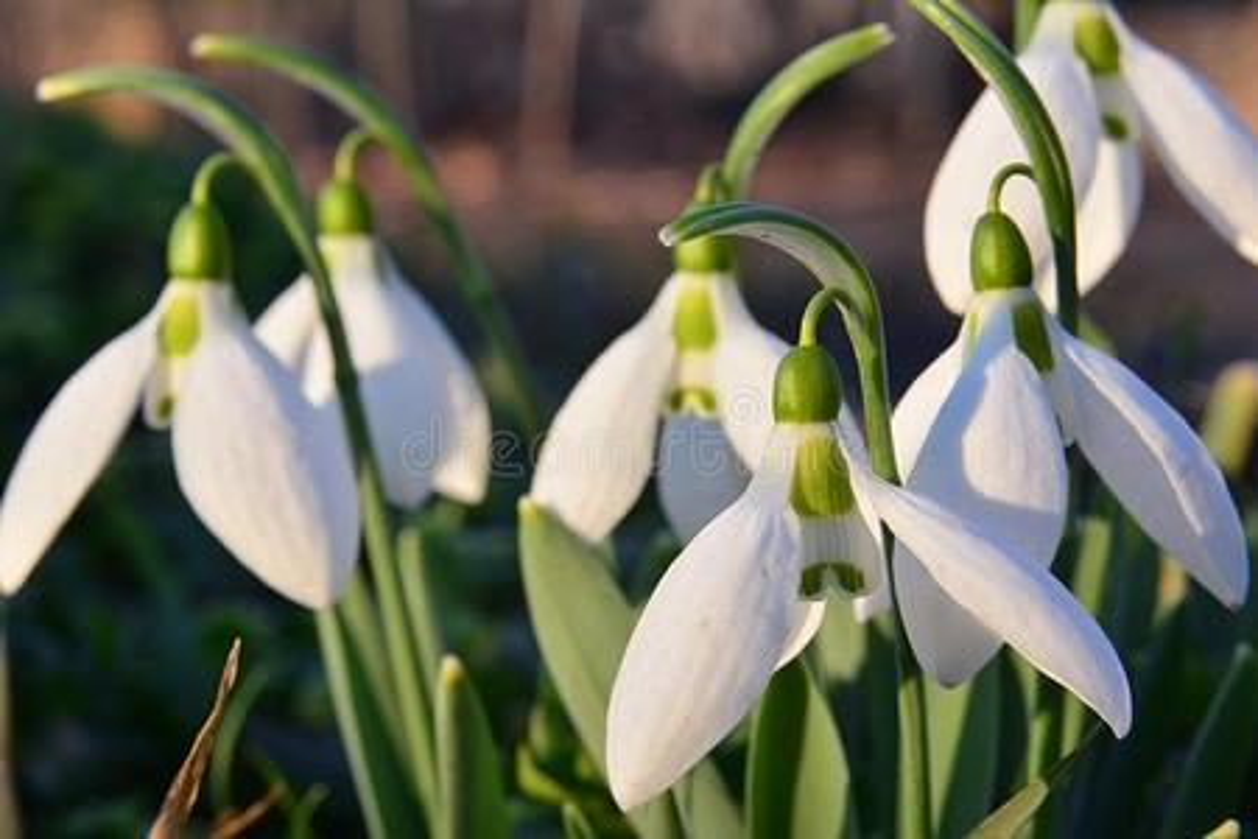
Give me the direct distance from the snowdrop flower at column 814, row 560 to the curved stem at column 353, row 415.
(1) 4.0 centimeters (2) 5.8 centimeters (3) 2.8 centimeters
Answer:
2
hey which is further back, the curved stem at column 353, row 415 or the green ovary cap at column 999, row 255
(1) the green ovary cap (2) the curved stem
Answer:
2
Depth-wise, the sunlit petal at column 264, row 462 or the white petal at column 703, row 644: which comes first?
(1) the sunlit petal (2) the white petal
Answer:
2
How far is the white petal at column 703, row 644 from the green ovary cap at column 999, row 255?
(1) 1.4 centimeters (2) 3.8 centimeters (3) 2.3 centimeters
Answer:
2
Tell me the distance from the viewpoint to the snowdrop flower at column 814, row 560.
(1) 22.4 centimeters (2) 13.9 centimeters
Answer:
1
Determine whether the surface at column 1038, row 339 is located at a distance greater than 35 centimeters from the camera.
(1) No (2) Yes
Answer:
1
